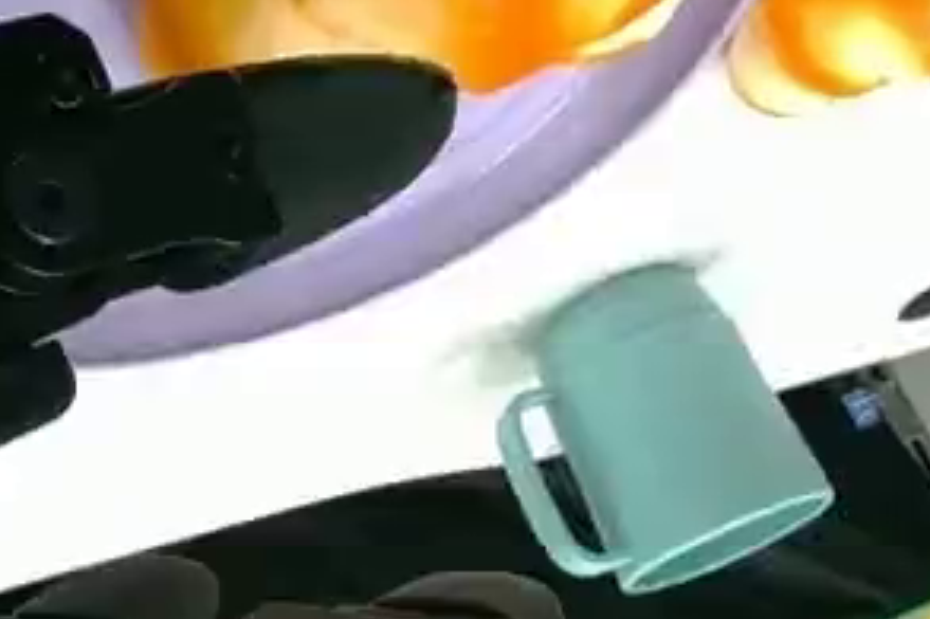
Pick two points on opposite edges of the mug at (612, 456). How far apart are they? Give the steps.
Real span ~ 9.1 cm
Opposite edges: (524, 510), (756, 371)
Apparent span = sqrt((756 - 524)**2 + (510 - 371)**2) = 270 px
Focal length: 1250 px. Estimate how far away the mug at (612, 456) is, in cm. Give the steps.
Depth = focal length * real span / apparent span = 1250 * 9.1 / 270 = 42.1 cm
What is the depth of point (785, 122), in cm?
36.5
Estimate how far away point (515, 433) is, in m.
0.421
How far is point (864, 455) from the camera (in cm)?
104.6
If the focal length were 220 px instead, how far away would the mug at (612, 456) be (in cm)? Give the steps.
Depth = focal length * real span / apparent span = 220 * 9.1 / 270 = 7.4 cm
